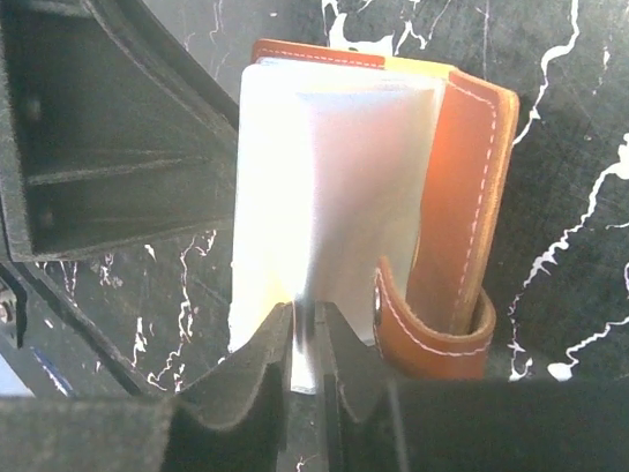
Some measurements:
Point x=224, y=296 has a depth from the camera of 0.26 m.
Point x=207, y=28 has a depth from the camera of 0.22 m.
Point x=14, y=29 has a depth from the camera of 0.11 m.
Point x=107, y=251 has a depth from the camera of 0.14 m.
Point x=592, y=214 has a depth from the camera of 0.15 m.
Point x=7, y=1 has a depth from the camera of 0.10 m.
